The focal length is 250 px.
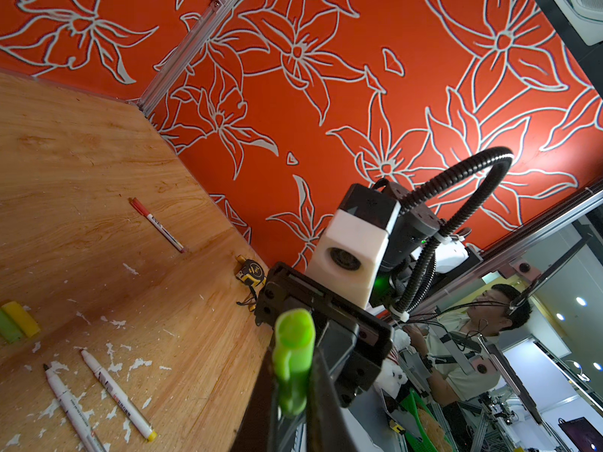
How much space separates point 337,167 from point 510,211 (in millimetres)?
494

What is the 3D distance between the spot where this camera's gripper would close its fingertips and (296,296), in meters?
0.087

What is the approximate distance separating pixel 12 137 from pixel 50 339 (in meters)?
0.317

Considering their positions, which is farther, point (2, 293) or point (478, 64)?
point (478, 64)

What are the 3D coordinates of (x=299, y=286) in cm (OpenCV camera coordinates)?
(-0.2, 4.2, 19.1)

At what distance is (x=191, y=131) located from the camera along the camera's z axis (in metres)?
0.808

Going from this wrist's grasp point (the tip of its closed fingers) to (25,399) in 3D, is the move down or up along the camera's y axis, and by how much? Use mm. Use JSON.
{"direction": "down", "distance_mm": 110}

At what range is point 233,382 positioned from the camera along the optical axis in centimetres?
44.5

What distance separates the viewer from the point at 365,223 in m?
0.138

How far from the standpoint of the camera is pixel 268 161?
2.620 ft

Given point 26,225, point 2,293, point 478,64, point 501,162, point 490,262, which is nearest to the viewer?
point 501,162

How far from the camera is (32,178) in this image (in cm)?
36.1

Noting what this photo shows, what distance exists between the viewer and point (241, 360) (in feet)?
1.604

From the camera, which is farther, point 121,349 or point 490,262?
point 490,262

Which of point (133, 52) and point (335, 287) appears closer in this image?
point (335, 287)

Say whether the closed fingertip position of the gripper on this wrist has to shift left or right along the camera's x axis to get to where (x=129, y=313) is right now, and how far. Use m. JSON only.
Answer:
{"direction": "left", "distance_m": 0.250}

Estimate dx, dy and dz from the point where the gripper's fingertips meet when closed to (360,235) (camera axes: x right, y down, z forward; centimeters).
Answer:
(3.6, -4.3, 3.9)

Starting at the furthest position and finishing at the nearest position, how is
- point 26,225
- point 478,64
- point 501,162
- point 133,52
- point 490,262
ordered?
point 490,262 → point 478,64 → point 133,52 → point 26,225 → point 501,162

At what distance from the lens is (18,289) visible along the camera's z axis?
0.913 feet

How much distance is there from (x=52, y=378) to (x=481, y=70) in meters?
0.985

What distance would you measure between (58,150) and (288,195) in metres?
0.555

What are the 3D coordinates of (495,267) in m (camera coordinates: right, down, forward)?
(0.550, 0.110, 0.760)

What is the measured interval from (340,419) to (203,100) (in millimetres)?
886

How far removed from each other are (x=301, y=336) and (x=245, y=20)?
880mm

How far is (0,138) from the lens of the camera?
1.165ft

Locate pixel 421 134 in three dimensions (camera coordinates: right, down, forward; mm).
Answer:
(333, -241, 724)

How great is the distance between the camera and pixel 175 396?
1.159 ft
